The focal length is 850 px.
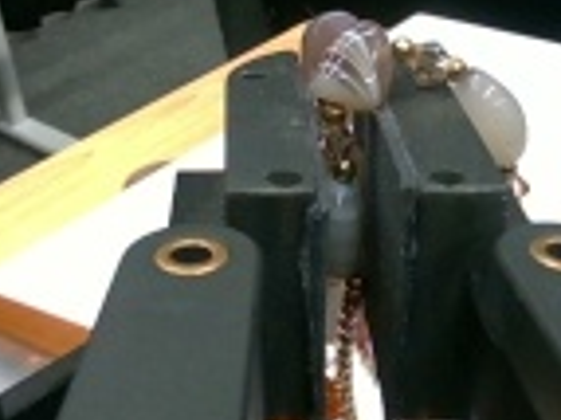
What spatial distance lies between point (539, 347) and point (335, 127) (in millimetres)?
42

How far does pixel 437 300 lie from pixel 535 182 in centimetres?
36.3

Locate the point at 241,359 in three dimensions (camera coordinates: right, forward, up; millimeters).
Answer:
(-3, 65, -11)

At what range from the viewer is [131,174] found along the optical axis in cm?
51.2

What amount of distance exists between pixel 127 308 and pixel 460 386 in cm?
4.0

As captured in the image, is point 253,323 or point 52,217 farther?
point 52,217

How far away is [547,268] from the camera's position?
75mm

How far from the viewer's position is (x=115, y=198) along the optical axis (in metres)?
0.460

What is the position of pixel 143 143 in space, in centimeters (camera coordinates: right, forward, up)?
(-8.8, 54.2, 4.3)

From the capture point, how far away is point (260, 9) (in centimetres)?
154.6

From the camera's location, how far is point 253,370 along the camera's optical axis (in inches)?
2.65

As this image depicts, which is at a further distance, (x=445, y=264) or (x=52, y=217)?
(x=52, y=217)

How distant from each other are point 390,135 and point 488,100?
0.067 feet

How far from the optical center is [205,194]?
94mm

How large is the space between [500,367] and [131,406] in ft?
0.129

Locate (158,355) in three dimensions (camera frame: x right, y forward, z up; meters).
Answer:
(-0.009, 0.065, -0.011)

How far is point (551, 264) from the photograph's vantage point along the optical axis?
76 mm

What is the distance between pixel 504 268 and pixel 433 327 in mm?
15

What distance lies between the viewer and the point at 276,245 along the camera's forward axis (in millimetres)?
87

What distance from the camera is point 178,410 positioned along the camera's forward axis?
2.37 inches
